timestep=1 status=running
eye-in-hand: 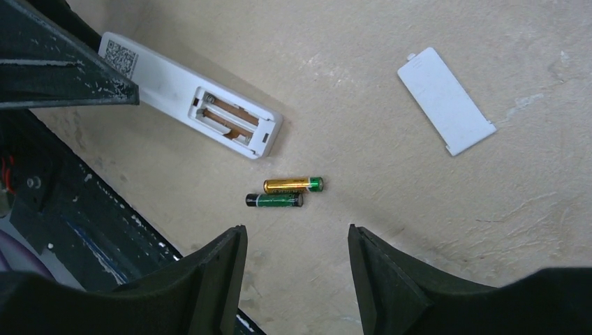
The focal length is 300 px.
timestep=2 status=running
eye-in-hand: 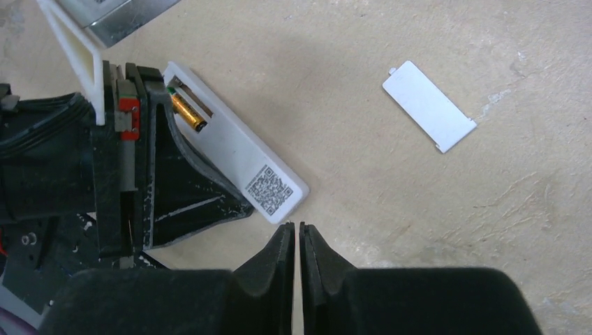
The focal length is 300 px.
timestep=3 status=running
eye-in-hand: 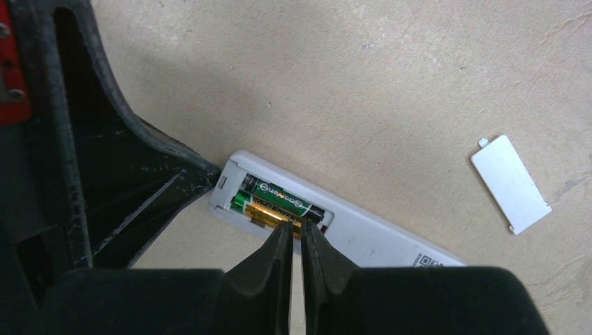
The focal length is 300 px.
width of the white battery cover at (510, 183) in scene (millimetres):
25
